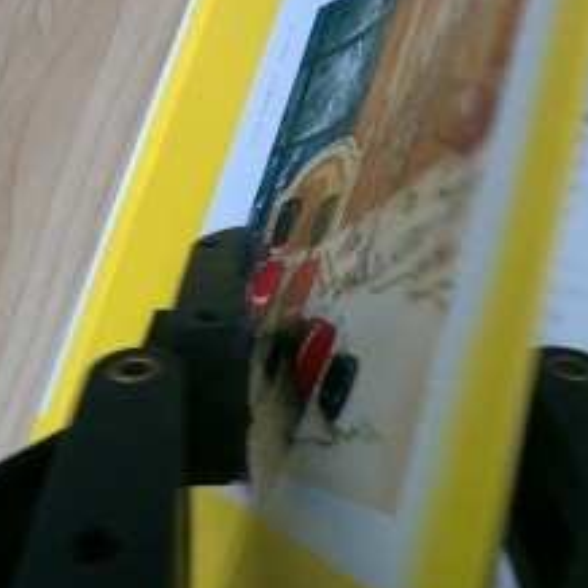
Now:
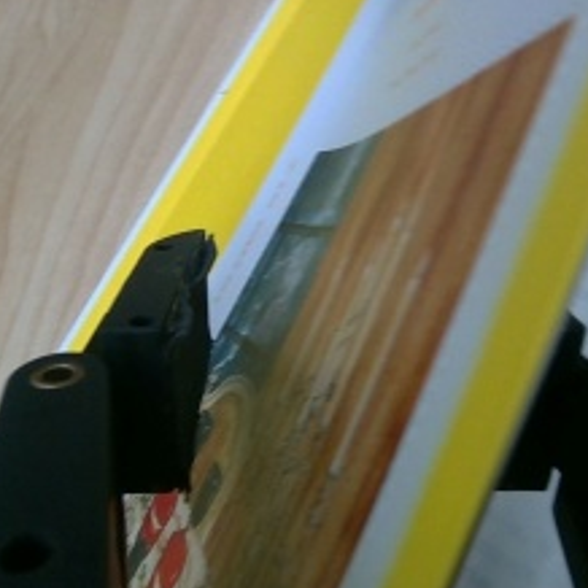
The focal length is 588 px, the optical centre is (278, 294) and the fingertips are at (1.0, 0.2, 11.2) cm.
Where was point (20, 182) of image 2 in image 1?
[21, 161]
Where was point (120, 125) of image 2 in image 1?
[122, 101]
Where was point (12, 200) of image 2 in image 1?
[13, 180]
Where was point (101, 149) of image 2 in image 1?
[104, 125]
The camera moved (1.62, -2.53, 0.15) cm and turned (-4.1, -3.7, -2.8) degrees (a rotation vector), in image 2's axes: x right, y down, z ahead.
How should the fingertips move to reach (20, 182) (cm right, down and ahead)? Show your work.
Same point in image 1: (21, 161)
Lens distortion: small
With the camera's turn undone = (21, 161) rotated by (4.1, 3.7, 2.8) degrees = (68, 108)
Disparity in y = 108 - 182 = -74 px
Pixels from centre = 108 - 294 = -186 px
Depth = (focal length * move down - pixels from centre * move ahead) / disparity = (588 * (-2.53) - (-186) * 0.15) / (-74) = (-1487.64 - (-27.9)) / (-74) = -1459.74 / (-74) = 19.7 cm
Right of the camera = (x - centre x) * depth / focal length = (20 - 278) * 19.7 / 588 = -8.6 cm
Down from the camera = (y - centre y) * depth / focal length = (182 - 294) * 19.7 / 588 = -3.8 cm
Offset = (right, down, depth) - fingertips = (-8.6, -3.8, 19.7) - (1.0, 0.2, 11.2) = (-9.6, -4.0, 8.5) cm
Between the fingers? no
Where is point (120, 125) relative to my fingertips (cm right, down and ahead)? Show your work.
Same point in image 1: (122, 101)
Lens distortion: small
With the camera's turn undone = (122, 101) rotated by (4.1, 3.7, 2.8) degrees = (169, 50)
Disparity in y = 50 - 125 = -75 px
Pixels from centre = 50 - 294 = -244 px
Depth = (focal length * move down - pixels from centre * move ahead) / disparity = (588 * (-2.53) - (-244) * 0.15) / (-75) = (-1487.64 - (-36.6)) / (-75) = -1451.04 / (-75) = 19.3 cm
Right of the camera = (x - centre x) * depth / focal length = (120 - 278) * 19.3 / 588 = -5.2 cm
Down from the camera = (y - centre y) * depth / focal length = (125 - 294) * 19.3 / 588 = -5.5 cm
Offset = (right, down, depth) - fingertips = (-5.2, -5.5, 19.3) - (1.0, 0.2, 11.2) = (-6.2, -5.7, 8.1) cm
Between the fingers? no
